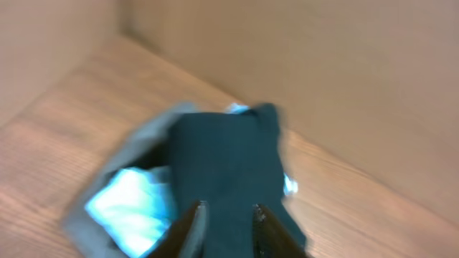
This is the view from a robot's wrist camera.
Q: Should the end effector go left or right so it's aligned with the fabric @ (x=131, y=208)?
(A) right
(B) left
A: (B) left
Q: Along the gripper's pointing direction, would the fabric @ (x=131, y=208) lie beyond a 0.3 metres advance?
(A) No
(B) Yes
A: (A) No
Q: How far must I push the gripper forward so the fingertips line up with the black garment @ (x=225, y=164)?
(A) 0.588 metres
(B) 1.075 metres
(C) 0.321 metres
(D) 0.176 metres
A: (D) 0.176 metres
Q: The black garment @ (x=225, y=164) sideways from the fingers: how far? Report lengths in m.
A: 0.006 metres to the left
